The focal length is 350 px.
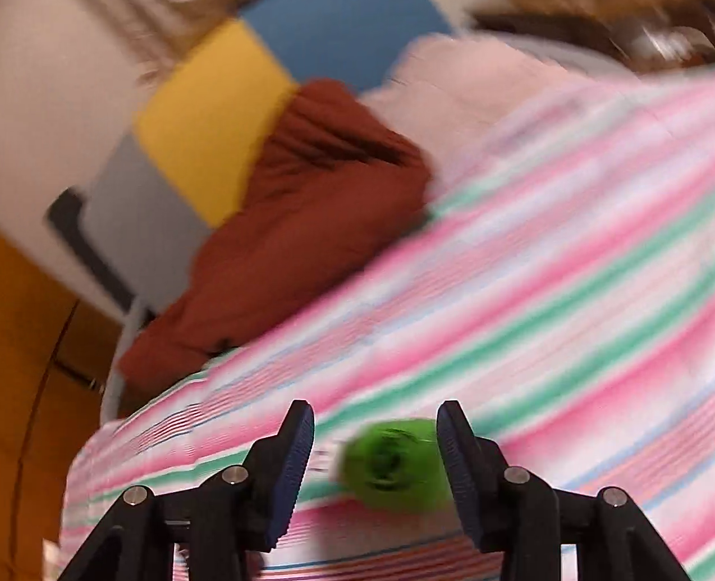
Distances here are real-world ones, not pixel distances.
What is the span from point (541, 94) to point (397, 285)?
0.280 meters

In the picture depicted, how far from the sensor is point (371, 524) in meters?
0.171

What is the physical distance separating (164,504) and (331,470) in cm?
16.3

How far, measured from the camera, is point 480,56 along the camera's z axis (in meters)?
0.399

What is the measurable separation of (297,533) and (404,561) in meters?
0.082

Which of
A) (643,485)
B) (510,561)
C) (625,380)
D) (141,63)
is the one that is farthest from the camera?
(141,63)

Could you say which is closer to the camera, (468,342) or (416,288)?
(468,342)

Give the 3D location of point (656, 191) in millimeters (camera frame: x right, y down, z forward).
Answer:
(216, -79, 174)

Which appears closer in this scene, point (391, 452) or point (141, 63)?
point (391, 452)

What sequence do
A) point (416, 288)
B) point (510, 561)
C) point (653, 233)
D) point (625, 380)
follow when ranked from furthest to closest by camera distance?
point (416, 288), point (653, 233), point (625, 380), point (510, 561)

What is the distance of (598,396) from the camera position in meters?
0.142

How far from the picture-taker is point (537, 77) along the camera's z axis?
32.0 centimetres

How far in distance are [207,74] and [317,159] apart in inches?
20.96

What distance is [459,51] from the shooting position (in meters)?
0.436

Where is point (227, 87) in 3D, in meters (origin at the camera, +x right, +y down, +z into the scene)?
(-0.299, -0.466, 0.651)

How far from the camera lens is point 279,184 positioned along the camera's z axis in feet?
1.453

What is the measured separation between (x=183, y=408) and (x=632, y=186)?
50.0cm

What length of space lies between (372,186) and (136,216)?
82.7cm

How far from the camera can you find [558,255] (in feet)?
0.664

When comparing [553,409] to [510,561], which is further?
[553,409]

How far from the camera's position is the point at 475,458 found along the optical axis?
81 millimetres

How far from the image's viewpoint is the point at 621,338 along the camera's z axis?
15.0cm

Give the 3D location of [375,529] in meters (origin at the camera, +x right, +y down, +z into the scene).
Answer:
(0.009, 0.139, 0.167)
